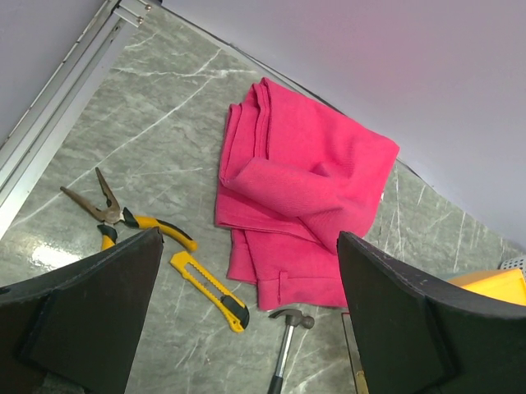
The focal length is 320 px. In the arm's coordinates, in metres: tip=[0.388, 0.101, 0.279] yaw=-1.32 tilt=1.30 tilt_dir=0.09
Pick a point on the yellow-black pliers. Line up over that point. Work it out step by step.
Yellow-black pliers: at (124, 214)
Going straight down, the gripper lands at: (141, 286)
Error right in the image ≈ -0.032 m
Error up in the image ≈ 0.076 m
Image right, in the arm's axes = (cos(yaw), sin(yaw)) = (cos(-1.32), sin(-1.32)) = (0.248, -0.969)
Image up, in the arm's axes = (-sin(yaw), cos(yaw)) = (0.969, 0.248)
Move = error right * image right + error up * image up = -0.032 * (0.248, -0.969) + 0.076 * (0.969, 0.248) = (0.066, 0.050) m
Target = tip + move = (0.388, 0.101) + (0.066, 0.050) = (0.454, 0.151) m
Distance to move = sqrt(0.066^2 + 0.050^2) = 0.083 m
Lined up before the move (within 0.02 m)? 0.083 >= 0.02, so no
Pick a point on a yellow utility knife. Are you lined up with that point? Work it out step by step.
Yellow utility knife: at (210, 288)
Going straight down, the gripper lands at: (141, 286)
Error right in the image ≈ 0.082 m
Error up in the image ≈ 0.003 m
Image right, in the arm's axes = (cos(yaw), sin(yaw)) = (cos(-1.32), sin(-1.32)) = (0.248, -0.969)
Image up, in the arm's axes = (-sin(yaw), cos(yaw)) = (0.969, 0.248)
Move = error right * image right + error up * image up = 0.082 * (0.248, -0.969) + 0.003 * (0.969, 0.248) = (0.023, -0.079) m
Target = tip + move = (0.388, 0.101) + (0.023, -0.079) = (0.411, 0.022) m
Distance to move = sqrt(0.023^2 + (-0.079)^2) = 0.082 m
Lined up (within 0.02 m)? 0.082 >= 0.02, so no
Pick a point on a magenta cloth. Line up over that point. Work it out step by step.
Magenta cloth: at (304, 197)
Going straight down, the gripper lands at: (141, 286)
Error right in the image ≈ 0.171 m
Error up in the image ≈ 0.115 m
Image right, in the arm's axes = (cos(yaw), sin(yaw)) = (cos(-1.32), sin(-1.32)) = (0.248, -0.969)
Image up, in the arm's axes = (-sin(yaw), cos(yaw)) = (0.969, 0.248)
Move = error right * image right + error up * image up = 0.171 * (0.248, -0.969) + 0.115 * (0.969, 0.248) = (0.154, -0.137) m
Target = tip + move = (0.388, 0.101) + (0.154, -0.137) = (0.542, -0.036) m
Distance to move = sqrt(0.154^2 + (-0.137)^2) = 0.206 m
Lined up before the move (within 0.02 m)? 0.206 >= 0.02, so no
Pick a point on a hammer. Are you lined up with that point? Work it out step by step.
Hammer: at (288, 328)
Going straight down, the gripper lands at: (141, 286)
Error right in the image ≈ 0.196 m
Error up in the image ≈ -0.043 m
Image right, in the arm's axes = (cos(yaw), sin(yaw)) = (cos(-1.32), sin(-1.32)) = (0.248, -0.969)
Image up, in the arm's axes = (-sin(yaw), cos(yaw)) = (0.969, 0.248)
Move = error right * image right + error up * image up = 0.196 * (0.248, -0.969) + (-0.043) * (0.969, 0.248) = (0.007, -0.201) m
Target = tip + move = (0.388, 0.101) + (0.007, -0.201) = (0.395, -0.100) m
Distance to move = sqrt(0.007^2 + (-0.201)^2) = 0.201 m
Lined up (within 0.02 m)? 0.201 >= 0.02, so no
